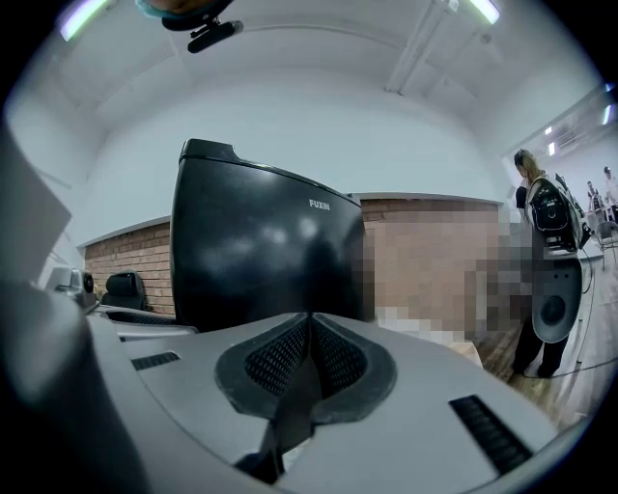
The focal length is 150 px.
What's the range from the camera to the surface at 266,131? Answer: Somewhere near 82.9 centimetres.
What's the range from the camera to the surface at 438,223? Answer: Somewhere near 100.3 centimetres.
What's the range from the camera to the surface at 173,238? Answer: Somewhere near 12.2 centimetres.
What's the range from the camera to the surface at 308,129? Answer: Somewhere near 86.2 centimetres.
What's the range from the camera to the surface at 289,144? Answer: Somewhere near 82.8 centimetres.
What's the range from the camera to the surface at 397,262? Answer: Somewhere near 90.8 centimetres.
